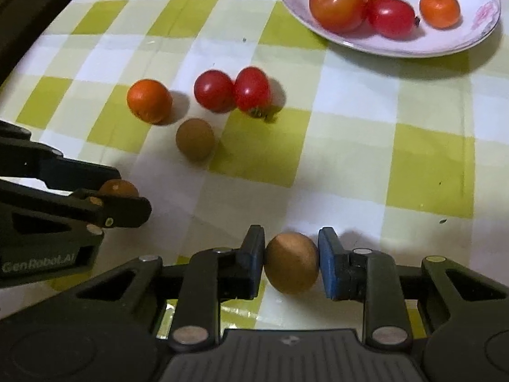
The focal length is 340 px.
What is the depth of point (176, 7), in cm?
29.3
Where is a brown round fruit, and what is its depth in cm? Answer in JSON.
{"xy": [291, 262], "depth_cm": 13.0}
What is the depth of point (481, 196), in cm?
18.3
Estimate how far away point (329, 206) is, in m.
0.195
